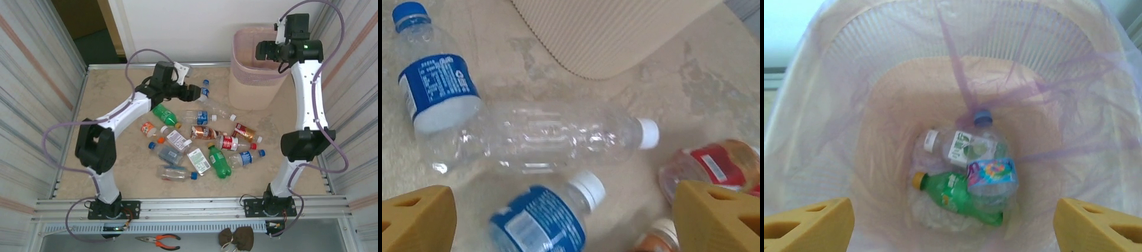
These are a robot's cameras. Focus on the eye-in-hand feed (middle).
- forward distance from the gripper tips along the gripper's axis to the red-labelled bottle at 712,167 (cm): 16.5
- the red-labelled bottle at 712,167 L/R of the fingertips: right
